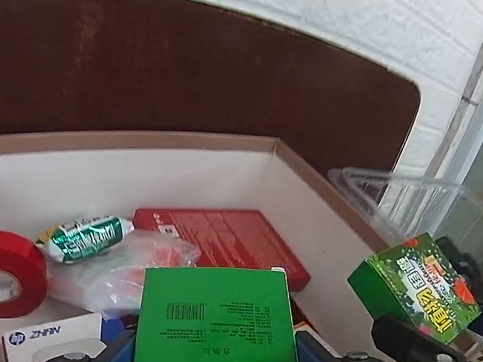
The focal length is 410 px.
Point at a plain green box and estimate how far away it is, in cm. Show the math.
Location: (216, 340)
Edges: (135, 343), (296, 347)
Size in pixels = sqrt((296 - 135)**2 + (347 - 343)**2) = 161 px
Real size ~ 5.5 cm
Depth = focal length * real size / size in pixels = 410 * 5.5 / 161 = 14.0 cm
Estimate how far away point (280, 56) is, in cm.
33.9
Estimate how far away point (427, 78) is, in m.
0.511
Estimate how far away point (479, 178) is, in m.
0.742
